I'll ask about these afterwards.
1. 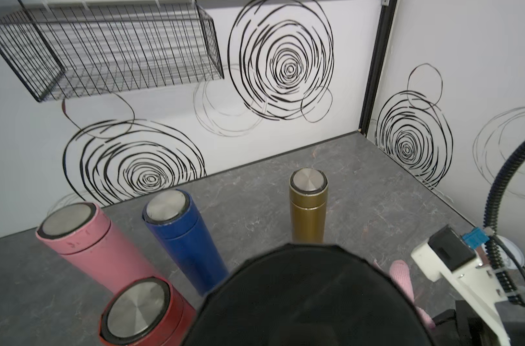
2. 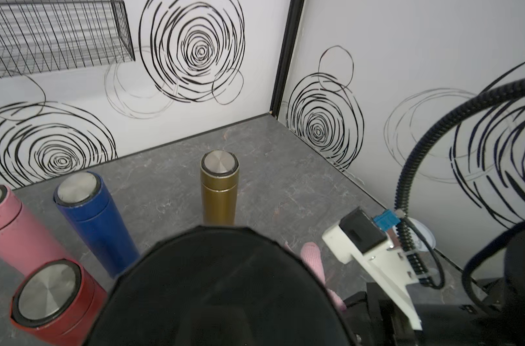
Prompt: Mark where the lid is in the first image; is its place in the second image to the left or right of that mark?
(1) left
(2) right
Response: 1

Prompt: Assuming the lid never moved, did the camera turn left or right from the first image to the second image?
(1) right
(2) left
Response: 1

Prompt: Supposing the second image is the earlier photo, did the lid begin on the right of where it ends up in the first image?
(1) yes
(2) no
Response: 2

